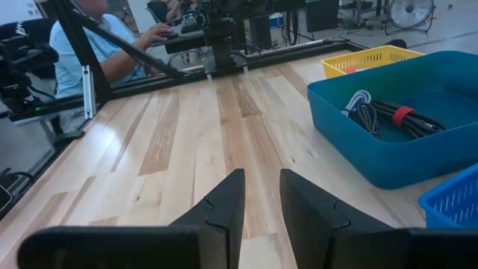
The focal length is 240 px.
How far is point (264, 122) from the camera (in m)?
0.44
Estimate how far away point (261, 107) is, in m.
0.49
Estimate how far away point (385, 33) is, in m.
3.74
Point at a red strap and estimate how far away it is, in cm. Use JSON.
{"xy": [404, 110], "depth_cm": 33.1}
